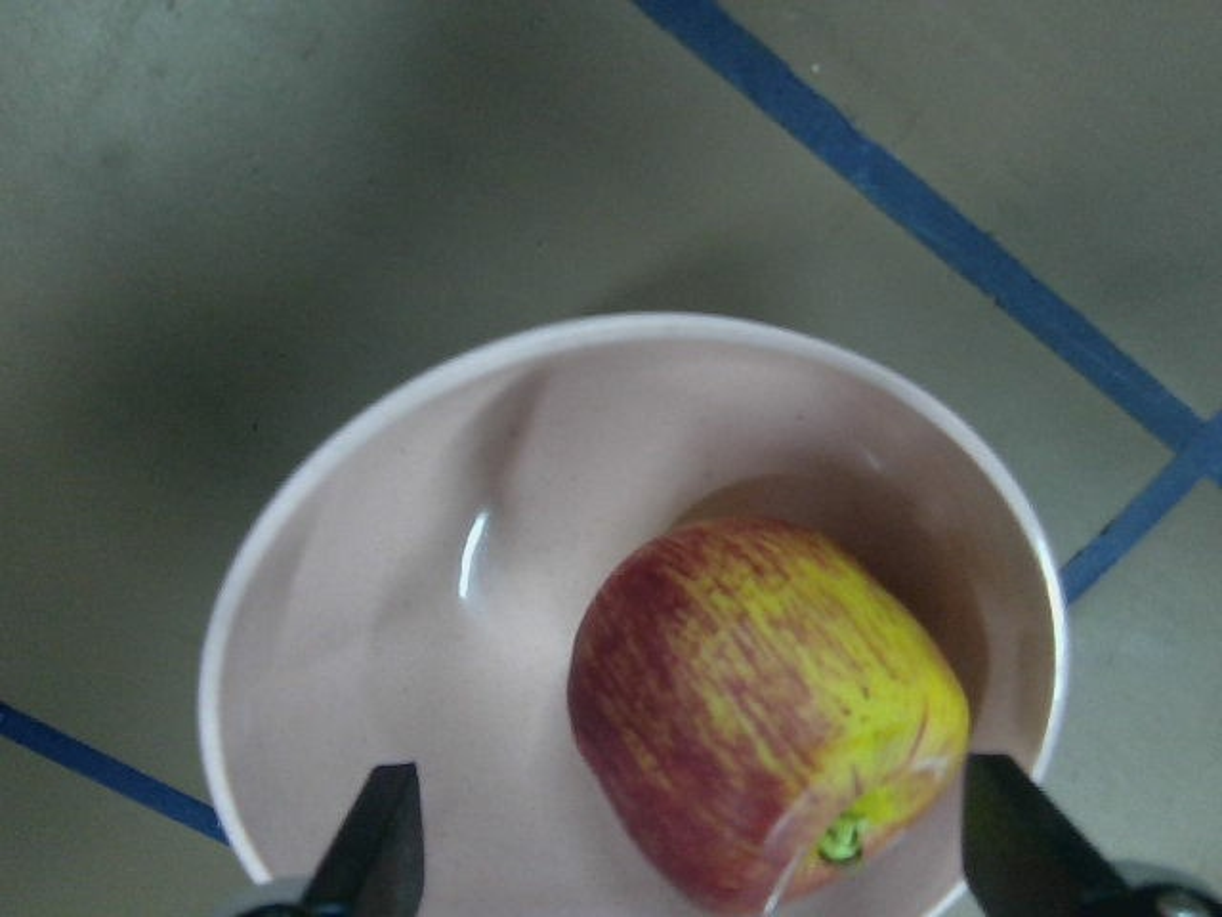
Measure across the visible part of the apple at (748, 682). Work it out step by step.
Physical size ≈ 7.2 cm
Endpoints: (659, 537), (856, 859)
Apparent size = √((856 - 659)² + (859 - 537)²) = 377 px
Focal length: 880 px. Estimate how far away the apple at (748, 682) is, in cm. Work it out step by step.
Distance = focal length · physical size / apparent size = 880 · 7.2 / 377 = 16.8 cm
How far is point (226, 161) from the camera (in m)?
0.186
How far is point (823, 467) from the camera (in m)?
0.199
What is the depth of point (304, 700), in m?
0.183
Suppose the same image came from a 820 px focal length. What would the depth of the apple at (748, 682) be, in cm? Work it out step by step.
Distance = focal length · physical size / apparent size = 820 · 7.2 / 377 = 15.7 cm
